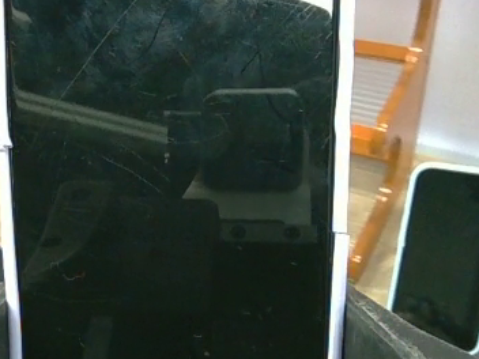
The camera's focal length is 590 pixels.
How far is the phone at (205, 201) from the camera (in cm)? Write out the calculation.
Actual size ≈ 7.2 cm
Opposite edges: (0, 201), (346, 201)
Size in pixels = 346 − 0 = 346 px
Distance = focal length × actual size ÷ size in pixels = 590 × 7.2 ÷ 346 = 12.3 cm
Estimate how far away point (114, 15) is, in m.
0.117
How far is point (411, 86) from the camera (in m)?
0.529
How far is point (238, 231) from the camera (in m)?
0.123
